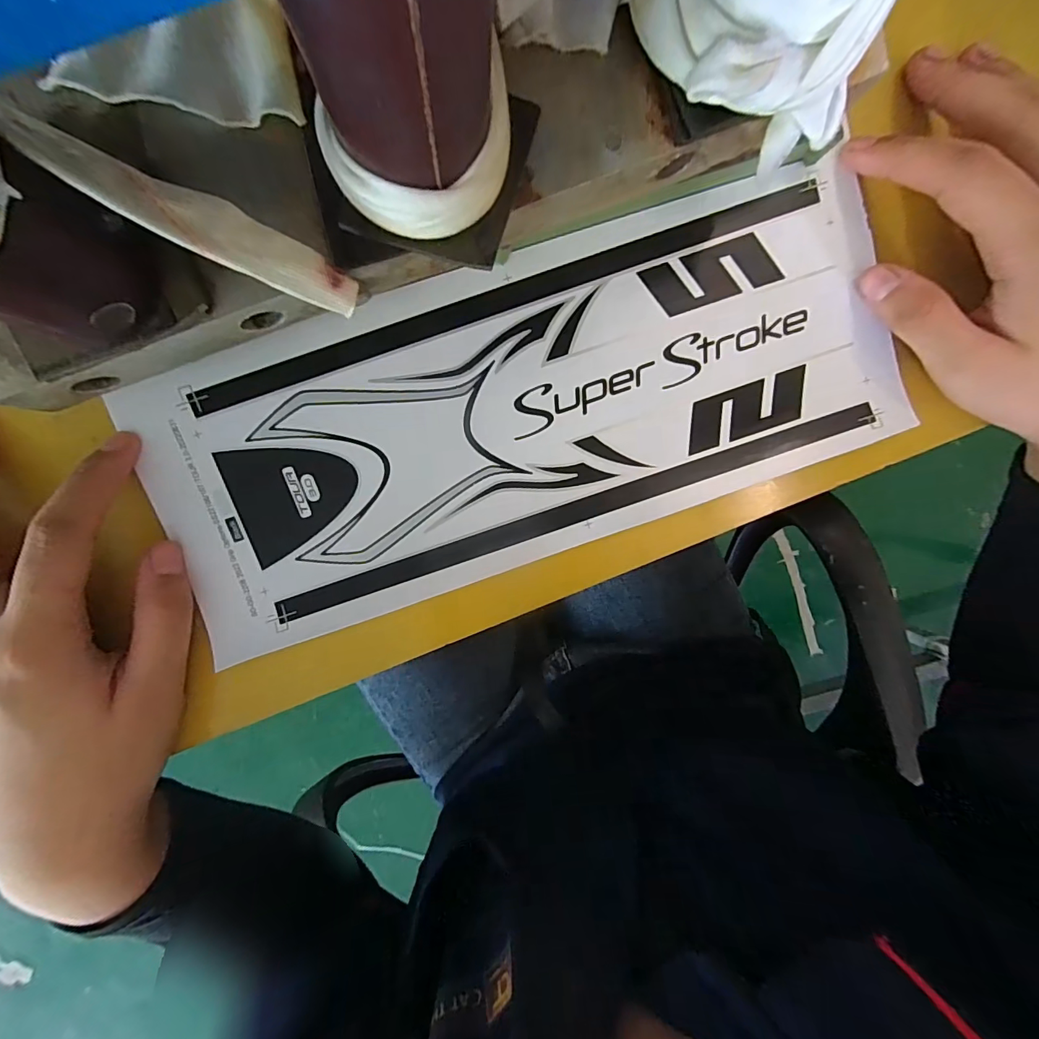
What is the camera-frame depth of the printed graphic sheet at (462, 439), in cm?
19.2
